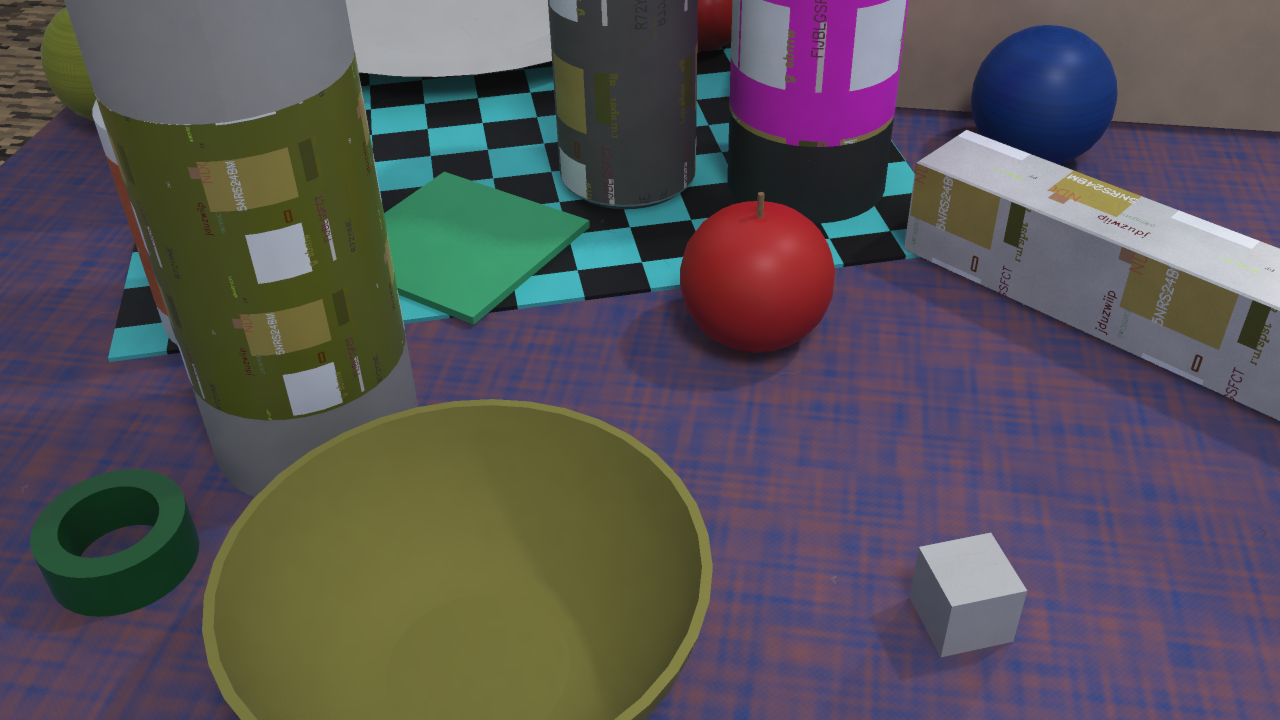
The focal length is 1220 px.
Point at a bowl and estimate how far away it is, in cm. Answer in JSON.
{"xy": [461, 574], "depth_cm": 39.9}
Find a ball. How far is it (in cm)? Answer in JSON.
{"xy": [1045, 93], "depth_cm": 55.5}
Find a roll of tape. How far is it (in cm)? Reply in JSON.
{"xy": [129, 568], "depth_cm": 38.6}
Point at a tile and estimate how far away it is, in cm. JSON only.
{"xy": [471, 244], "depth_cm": 54.8}
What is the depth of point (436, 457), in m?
0.40
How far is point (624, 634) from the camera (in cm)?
37.2
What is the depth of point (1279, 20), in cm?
58.5
